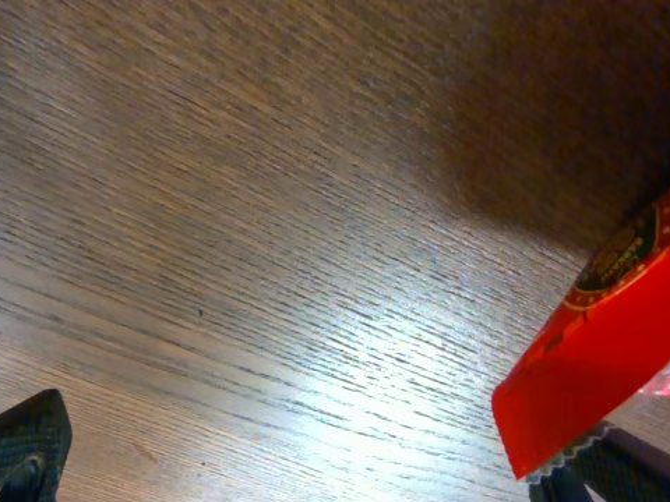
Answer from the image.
Getting the TCP in line with the red packet near (638,333) takes 0.06 m right and 0.03 m up.
